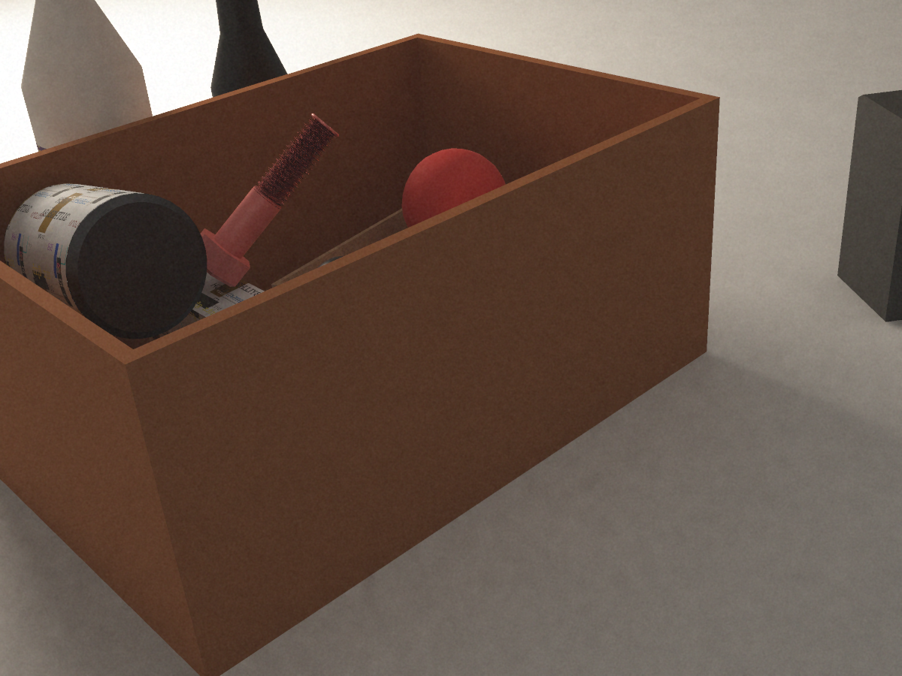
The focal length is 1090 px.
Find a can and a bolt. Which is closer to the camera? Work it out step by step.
Can: at (110, 256), depth ≈ 53.9 cm
Bolt: at (262, 205), depth ≈ 60.4 cm
Compare the depths: 53.9 < 60.4
Closer to the camera: can
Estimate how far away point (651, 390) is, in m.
0.676
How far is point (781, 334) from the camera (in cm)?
72.3
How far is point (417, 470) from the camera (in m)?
0.549
